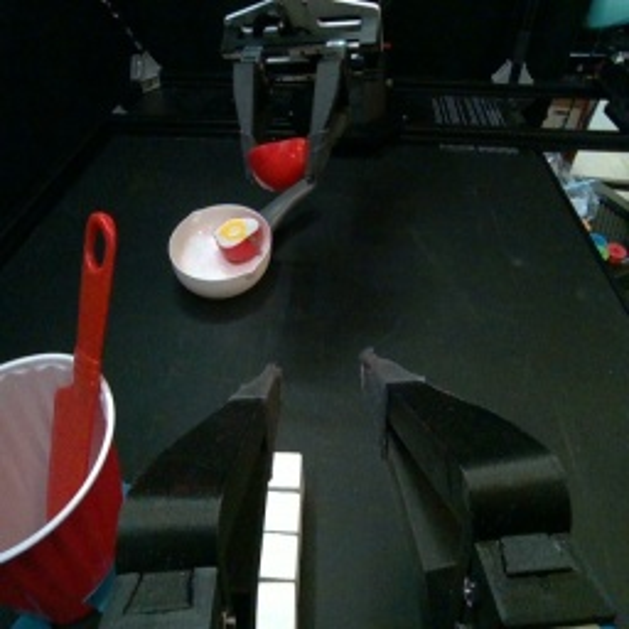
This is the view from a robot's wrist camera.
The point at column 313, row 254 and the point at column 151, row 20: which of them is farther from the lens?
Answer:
The point at column 151, row 20 sits farther back.
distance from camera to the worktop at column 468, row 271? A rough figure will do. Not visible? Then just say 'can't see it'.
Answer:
About 46 centimeters from the camera.
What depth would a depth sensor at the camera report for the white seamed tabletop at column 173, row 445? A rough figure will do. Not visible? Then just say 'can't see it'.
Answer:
can't see it
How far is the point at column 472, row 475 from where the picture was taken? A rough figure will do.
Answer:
Estimated at 7 centimeters.
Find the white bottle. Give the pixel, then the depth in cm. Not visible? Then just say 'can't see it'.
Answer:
can't see it
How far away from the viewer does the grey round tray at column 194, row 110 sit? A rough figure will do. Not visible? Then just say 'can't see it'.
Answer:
can't see it
